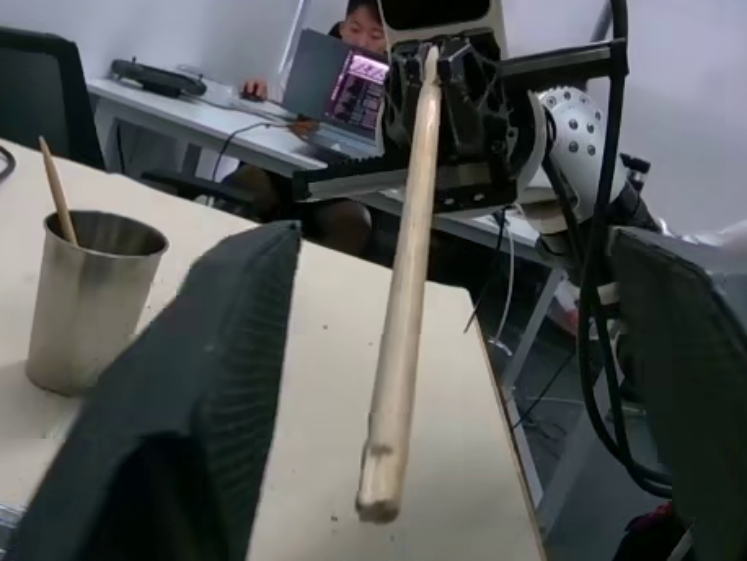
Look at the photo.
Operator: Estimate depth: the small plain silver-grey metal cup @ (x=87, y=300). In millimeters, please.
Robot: 333 mm from the camera.
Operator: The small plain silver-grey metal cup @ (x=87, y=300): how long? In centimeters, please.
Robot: About 9.8 cm, I think.
